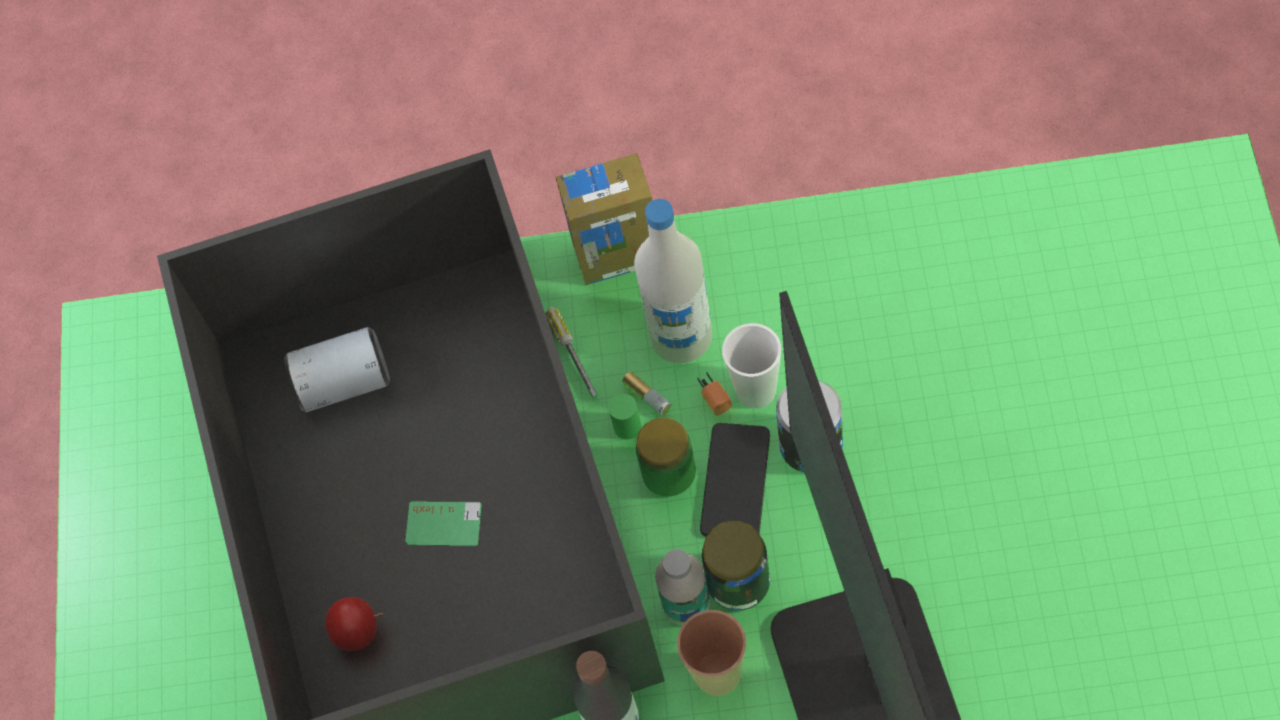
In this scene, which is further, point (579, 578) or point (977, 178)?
point (977, 178)

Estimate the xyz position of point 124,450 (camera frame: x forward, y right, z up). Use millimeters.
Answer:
(2519, -624, -110)

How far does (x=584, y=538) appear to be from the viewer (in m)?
2.408

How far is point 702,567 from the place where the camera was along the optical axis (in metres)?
2.282

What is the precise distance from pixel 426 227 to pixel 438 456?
273mm

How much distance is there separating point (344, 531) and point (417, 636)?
161 millimetres

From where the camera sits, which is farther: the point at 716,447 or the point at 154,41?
the point at 154,41

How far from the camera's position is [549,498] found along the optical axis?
243.4 cm

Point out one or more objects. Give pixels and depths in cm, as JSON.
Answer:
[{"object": "jar", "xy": [736, 565], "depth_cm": 226.4}, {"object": "box", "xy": [606, 215], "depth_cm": 242.5}]

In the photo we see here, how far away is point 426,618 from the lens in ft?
7.821

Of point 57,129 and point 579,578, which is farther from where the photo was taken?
point 57,129

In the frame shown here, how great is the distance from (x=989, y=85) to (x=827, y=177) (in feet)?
1.030

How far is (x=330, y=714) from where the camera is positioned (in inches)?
83.37

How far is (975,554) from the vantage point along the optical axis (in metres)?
2.357

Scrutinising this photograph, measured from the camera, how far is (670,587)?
2.263 m

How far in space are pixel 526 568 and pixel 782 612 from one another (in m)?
0.300

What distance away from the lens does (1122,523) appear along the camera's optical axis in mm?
2356

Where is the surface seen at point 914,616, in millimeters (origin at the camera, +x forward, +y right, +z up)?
(2322, 306, -286)
